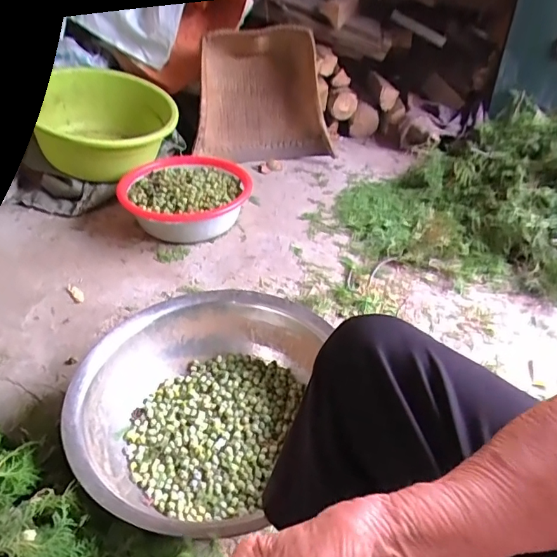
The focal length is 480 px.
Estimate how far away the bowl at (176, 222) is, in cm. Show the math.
Edges: (116, 194), (251, 194)
Physical size ≈ 38.0 cm
Apparent size = 251 - 116 = 135 px
Distance = focal length * physical size / apparent size = 480 * 38.0 / 135 = 135.1 cm
